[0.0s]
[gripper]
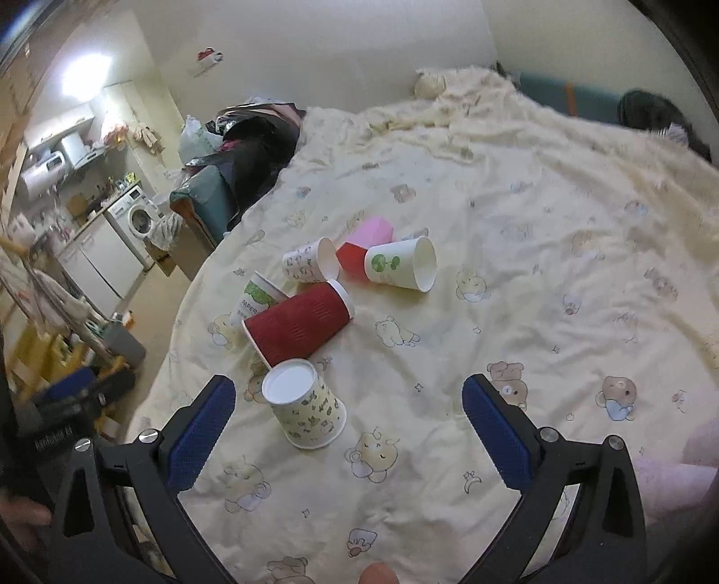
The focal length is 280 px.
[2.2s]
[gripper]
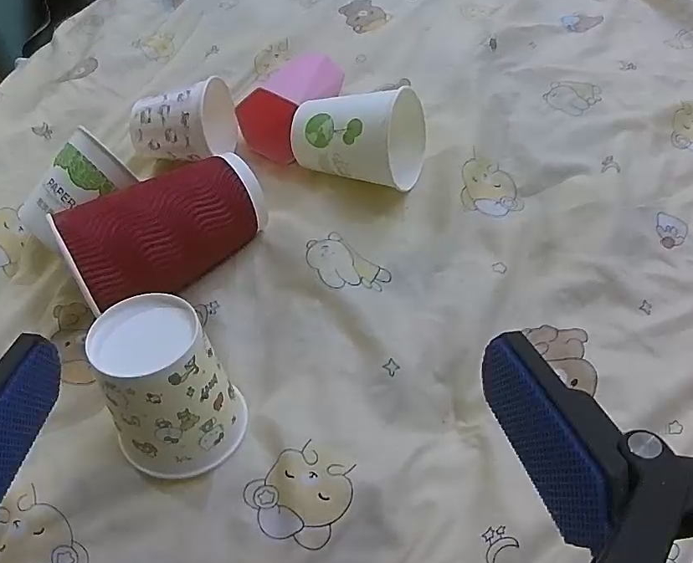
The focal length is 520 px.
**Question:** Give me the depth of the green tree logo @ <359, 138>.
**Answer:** roughly 0.330 meters

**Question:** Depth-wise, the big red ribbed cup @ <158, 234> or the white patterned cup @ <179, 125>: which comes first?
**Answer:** the big red ribbed cup

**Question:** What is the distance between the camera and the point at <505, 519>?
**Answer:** roughly 0.219 meters

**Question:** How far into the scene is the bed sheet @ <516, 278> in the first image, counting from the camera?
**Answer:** roughly 0.321 meters

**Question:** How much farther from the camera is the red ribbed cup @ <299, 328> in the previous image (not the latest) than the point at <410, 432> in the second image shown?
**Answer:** 0.058 meters

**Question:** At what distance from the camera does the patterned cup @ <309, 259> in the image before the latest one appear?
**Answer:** roughly 0.403 meters

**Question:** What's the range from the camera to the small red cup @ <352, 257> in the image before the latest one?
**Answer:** roughly 0.403 meters

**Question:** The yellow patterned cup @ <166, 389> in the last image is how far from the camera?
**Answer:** roughly 0.207 meters

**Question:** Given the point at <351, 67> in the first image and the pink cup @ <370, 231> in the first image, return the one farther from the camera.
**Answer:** the point at <351, 67> in the first image

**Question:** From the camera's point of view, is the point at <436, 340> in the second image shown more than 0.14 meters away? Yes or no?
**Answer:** yes

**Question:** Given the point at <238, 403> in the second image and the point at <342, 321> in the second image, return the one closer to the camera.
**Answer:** the point at <238, 403> in the second image

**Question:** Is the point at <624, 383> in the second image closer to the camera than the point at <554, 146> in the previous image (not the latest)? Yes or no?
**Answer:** yes

